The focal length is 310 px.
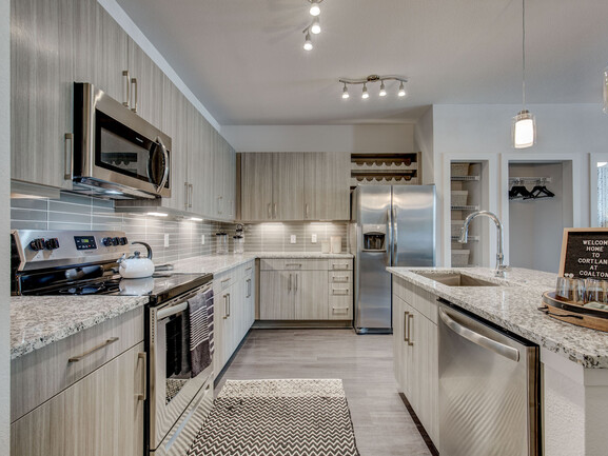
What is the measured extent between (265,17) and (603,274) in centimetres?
231

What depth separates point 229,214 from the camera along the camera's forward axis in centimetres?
379

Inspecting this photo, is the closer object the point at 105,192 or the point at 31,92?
the point at 31,92

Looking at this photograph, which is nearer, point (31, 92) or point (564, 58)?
point (31, 92)

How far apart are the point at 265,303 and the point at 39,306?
2814mm

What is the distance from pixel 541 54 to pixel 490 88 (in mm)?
642

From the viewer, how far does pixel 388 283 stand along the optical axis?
3.63 meters

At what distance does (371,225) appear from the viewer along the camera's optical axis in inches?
142

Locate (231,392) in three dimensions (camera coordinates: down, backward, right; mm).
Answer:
(1202, -2262, -532)

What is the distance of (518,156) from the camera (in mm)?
3585

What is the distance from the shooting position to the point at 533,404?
0.85 metres

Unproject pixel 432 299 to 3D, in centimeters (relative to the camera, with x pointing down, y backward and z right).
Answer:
(37, -157, 66)

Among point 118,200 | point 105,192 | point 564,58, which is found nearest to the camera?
point 105,192

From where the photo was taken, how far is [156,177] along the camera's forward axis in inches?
78.1

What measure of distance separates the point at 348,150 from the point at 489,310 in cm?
356

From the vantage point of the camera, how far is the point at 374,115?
3.89 meters

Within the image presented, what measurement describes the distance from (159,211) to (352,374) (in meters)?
1.98

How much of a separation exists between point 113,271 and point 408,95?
3.21 meters

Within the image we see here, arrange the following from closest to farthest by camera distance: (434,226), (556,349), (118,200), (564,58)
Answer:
(556,349)
(118,200)
(564,58)
(434,226)

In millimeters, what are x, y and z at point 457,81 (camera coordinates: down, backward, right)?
(-1454, -3042, 1527)

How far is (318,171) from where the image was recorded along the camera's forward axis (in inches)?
159

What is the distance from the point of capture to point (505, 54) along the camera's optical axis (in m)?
2.57

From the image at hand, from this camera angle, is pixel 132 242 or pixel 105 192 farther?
pixel 132 242
